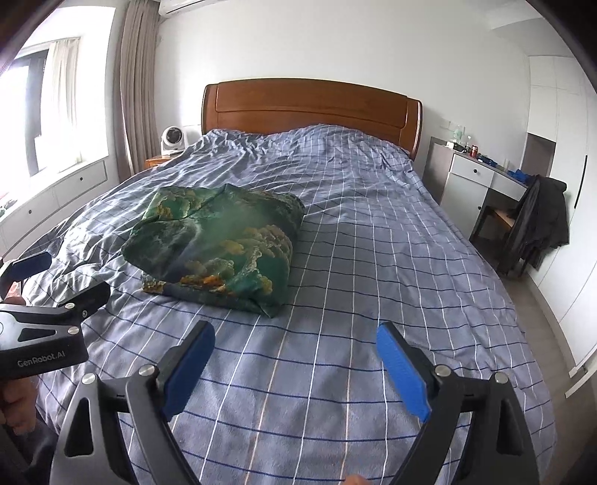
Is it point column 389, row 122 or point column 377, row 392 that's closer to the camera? point column 377, row 392
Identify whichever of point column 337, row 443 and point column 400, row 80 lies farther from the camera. point column 400, row 80
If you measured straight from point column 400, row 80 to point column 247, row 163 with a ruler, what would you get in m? 1.48
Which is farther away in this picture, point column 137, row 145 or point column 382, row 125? point column 137, row 145
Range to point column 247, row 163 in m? 1.16
